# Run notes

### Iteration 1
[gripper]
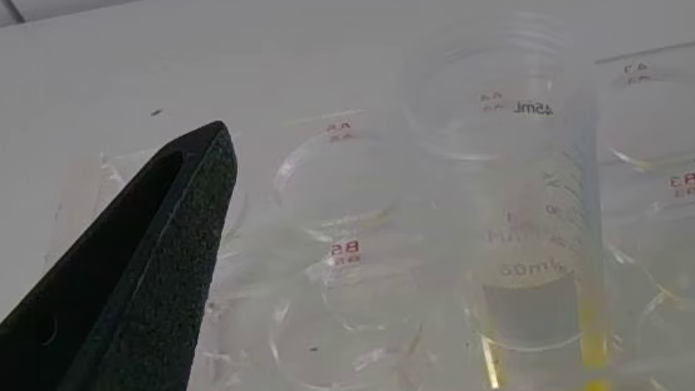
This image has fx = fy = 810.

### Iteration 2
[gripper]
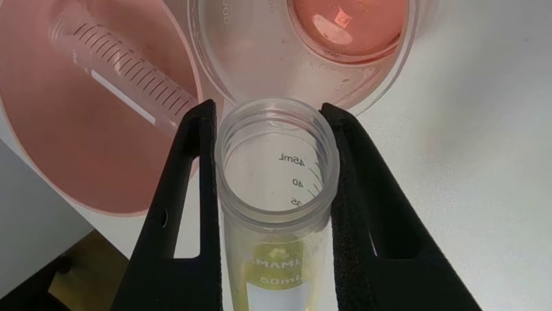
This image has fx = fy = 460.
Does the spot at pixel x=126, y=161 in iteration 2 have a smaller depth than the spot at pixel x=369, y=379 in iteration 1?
Nope.
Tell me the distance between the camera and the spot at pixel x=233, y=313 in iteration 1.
~261 mm.
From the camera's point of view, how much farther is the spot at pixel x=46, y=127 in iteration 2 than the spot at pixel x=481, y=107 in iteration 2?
~42 mm.
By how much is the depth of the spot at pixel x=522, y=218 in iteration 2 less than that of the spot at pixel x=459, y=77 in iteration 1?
48 mm.
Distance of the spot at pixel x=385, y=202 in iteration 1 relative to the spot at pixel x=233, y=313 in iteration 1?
~60 mm.
